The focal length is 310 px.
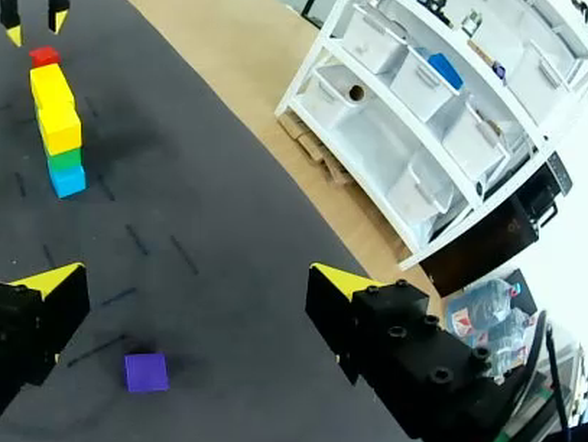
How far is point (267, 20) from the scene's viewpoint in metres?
2.338

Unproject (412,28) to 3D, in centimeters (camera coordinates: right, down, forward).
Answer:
(72.7, -97.4, 134.7)

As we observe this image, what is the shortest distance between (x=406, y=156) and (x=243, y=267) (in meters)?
1.684

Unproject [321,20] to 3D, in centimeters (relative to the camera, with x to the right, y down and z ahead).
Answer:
(42.6, -210.8, 281.0)

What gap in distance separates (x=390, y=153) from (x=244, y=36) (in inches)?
54.63

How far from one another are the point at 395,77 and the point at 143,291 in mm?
1412

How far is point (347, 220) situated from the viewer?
1.540 metres

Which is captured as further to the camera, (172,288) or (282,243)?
(282,243)

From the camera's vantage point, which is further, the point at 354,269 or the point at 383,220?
the point at 383,220

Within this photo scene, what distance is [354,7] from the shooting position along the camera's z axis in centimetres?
117.8

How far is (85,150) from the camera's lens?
0.266 m

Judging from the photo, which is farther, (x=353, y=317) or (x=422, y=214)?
(x=422, y=214)

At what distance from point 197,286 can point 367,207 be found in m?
1.498

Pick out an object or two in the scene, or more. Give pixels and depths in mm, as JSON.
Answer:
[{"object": "purple cube", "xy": [146, 371], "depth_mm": 188}]

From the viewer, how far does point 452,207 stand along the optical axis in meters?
1.601

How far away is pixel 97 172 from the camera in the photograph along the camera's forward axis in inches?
10.42

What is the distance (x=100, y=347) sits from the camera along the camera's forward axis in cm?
19.9

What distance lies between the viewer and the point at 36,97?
0.581 feet
